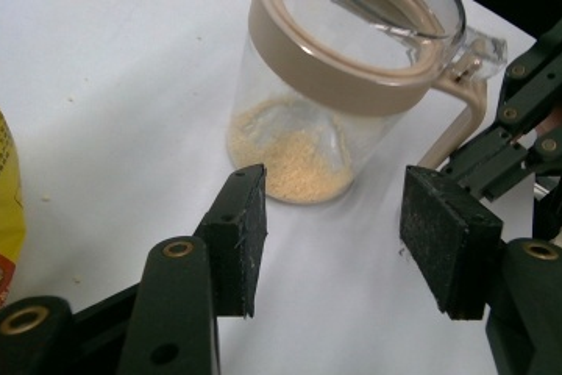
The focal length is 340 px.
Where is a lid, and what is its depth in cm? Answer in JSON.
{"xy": [375, 80], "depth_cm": 11.0}
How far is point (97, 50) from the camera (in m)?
0.198
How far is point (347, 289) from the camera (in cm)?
17.2
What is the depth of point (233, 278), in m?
0.076
